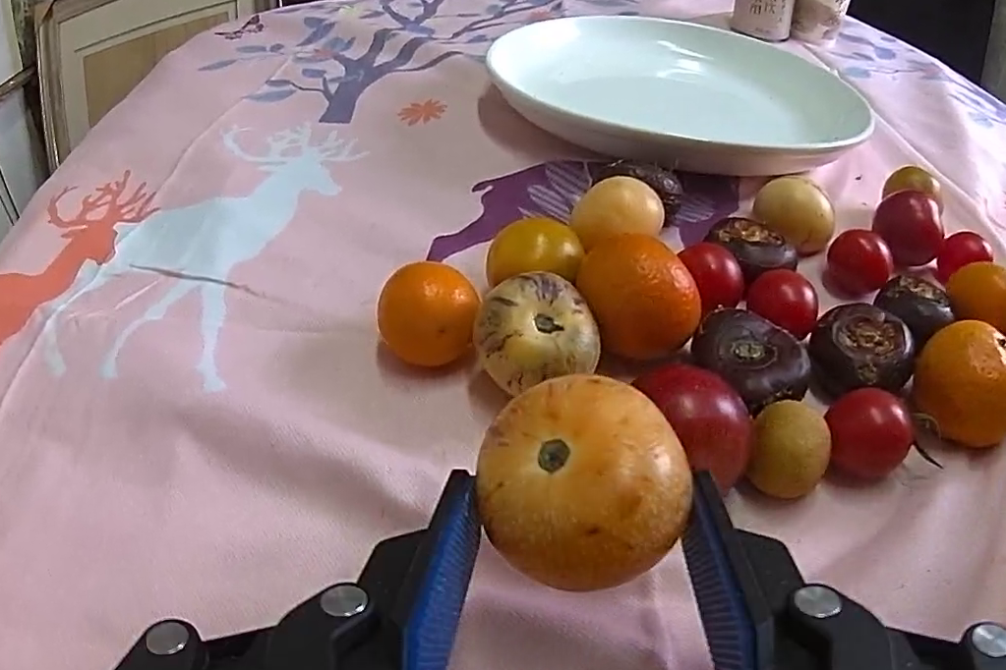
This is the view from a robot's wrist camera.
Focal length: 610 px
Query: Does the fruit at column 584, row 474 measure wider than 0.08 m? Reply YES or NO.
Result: NO
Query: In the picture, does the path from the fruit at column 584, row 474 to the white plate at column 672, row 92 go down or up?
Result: Up
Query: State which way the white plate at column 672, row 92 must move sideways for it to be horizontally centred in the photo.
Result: Left
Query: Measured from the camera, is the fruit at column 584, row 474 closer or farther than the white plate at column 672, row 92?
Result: Closer
